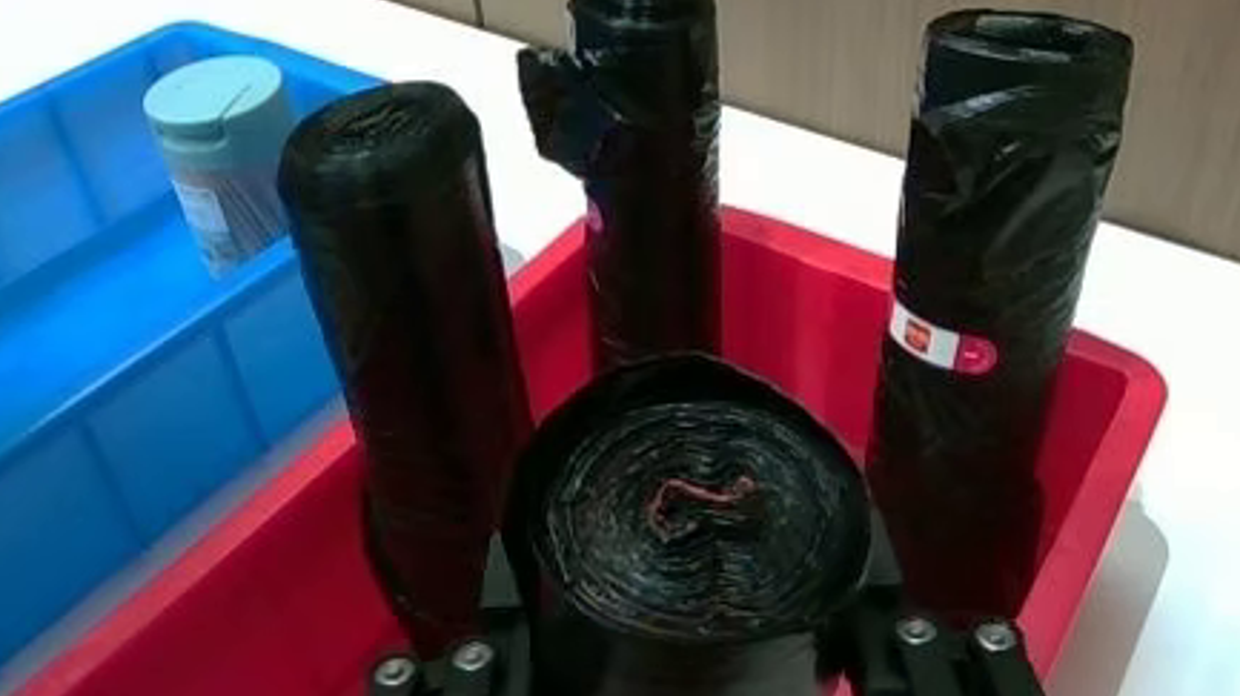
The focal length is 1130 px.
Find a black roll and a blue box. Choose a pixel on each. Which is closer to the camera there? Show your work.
Black roll: at (385, 181), depth ≈ 21.7 cm
Blue box: at (10, 376), depth ≈ 41.4 cm
Compare the depths: 21.7 < 41.4
Closer: black roll
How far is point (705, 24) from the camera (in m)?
0.290
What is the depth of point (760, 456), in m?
0.146
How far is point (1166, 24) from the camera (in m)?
0.413
